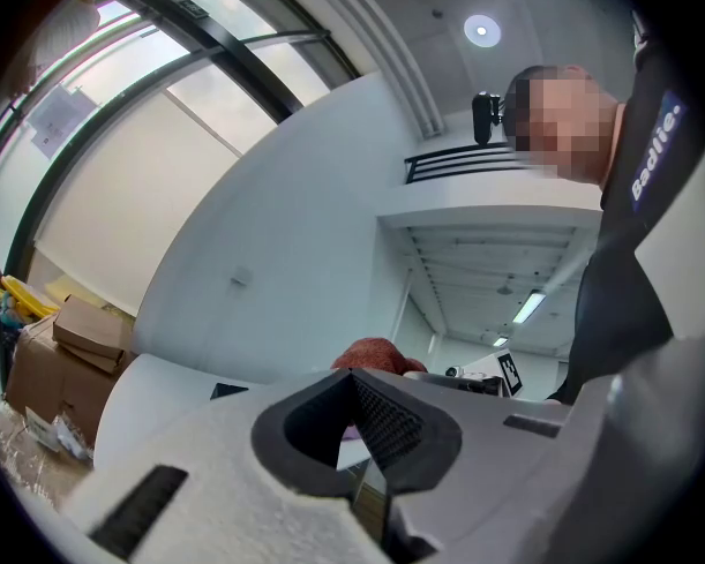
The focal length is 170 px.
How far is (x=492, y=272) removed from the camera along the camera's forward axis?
1.995m

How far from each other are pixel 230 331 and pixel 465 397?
3.178 feet

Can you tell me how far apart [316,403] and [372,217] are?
165.5cm

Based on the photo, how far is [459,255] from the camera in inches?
79.72

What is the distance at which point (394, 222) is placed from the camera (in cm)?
163.8

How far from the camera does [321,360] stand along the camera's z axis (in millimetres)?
1235

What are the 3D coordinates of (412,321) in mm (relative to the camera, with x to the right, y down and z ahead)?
(1156, 755, 3216)

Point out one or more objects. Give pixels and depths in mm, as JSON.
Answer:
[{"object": "cloth", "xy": [372, 354], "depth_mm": 172}]

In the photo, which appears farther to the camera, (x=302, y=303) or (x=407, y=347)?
(x=407, y=347)

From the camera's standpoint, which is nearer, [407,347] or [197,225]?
[197,225]

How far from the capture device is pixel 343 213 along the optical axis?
128.8 cm

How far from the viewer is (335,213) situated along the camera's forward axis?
122.1 centimetres

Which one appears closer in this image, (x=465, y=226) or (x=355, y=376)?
(x=355, y=376)

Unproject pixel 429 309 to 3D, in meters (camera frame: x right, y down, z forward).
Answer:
(1.641, 0.586, 3.505)

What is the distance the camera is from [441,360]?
455.5cm

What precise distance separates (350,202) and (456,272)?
1.911 m

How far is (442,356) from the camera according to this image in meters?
4.593

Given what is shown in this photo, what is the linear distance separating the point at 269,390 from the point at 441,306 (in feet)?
12.821
